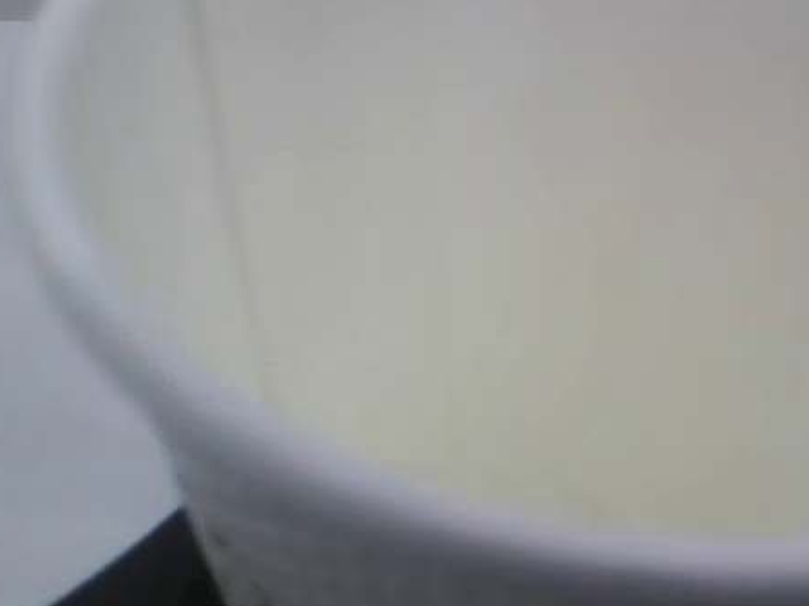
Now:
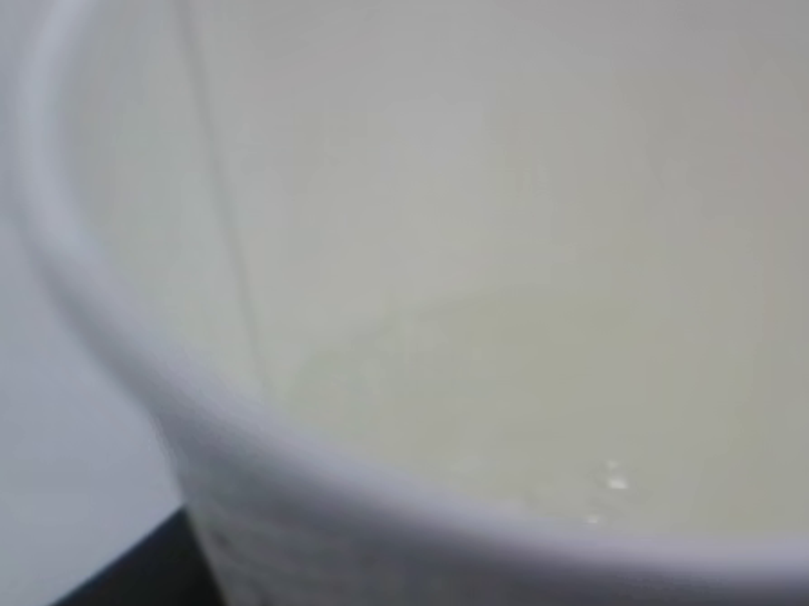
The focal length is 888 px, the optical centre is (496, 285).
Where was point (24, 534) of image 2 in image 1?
[92, 556]
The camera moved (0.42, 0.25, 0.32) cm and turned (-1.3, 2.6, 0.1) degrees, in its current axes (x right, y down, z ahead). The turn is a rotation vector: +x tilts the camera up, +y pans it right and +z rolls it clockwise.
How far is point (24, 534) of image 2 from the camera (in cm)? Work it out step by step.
Same point in image 1: (92, 556)
Lens distortion: small
With the camera's turn undone = (92, 556) rotated by (1.3, -2.6, -0.1) degrees = (46, 541)
Disparity in x = 46 - 24 = 22 px
Pixels from centre = 46 - 496 = -450 px
Depth = (focal length * move right - pixels from centre * move ahead) / disparity = (888 * 0.42 - (-450) * 0.32) / 22 = (372.96 - (-144)) / 22 = 516.96 / 22 = 23.5 cm
